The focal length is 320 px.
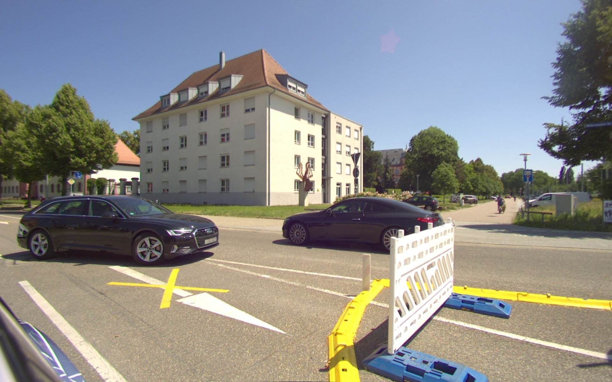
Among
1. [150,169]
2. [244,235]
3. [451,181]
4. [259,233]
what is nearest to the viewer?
[244,235]

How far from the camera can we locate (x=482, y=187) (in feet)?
249

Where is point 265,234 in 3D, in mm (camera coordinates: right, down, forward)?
(-1419, 1726, 12746)

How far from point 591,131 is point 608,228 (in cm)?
553

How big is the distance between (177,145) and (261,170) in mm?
14493

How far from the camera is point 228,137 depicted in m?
34.8

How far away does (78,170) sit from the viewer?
28.2m

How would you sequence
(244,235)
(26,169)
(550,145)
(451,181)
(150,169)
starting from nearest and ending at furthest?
1. (244,235)
2. (550,145)
3. (26,169)
4. (150,169)
5. (451,181)

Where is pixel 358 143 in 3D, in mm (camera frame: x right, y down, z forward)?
(8749, -6940, 48900)

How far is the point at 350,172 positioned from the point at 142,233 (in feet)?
136

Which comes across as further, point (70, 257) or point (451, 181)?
point (451, 181)

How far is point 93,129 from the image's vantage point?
28138 mm

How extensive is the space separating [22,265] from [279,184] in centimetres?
2634

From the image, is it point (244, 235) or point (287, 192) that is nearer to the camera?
point (244, 235)

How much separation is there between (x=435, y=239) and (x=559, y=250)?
3.75 meters

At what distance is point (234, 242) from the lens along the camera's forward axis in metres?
10.1

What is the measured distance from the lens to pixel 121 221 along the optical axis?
21.6 feet

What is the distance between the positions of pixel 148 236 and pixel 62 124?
27.3 metres

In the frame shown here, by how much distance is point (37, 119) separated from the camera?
26744 mm

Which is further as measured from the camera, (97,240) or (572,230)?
(572,230)

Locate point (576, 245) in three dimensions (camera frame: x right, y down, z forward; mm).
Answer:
(8008, 1575, 9267)

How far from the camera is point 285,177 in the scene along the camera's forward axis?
33.6 meters

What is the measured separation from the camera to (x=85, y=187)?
54346 millimetres
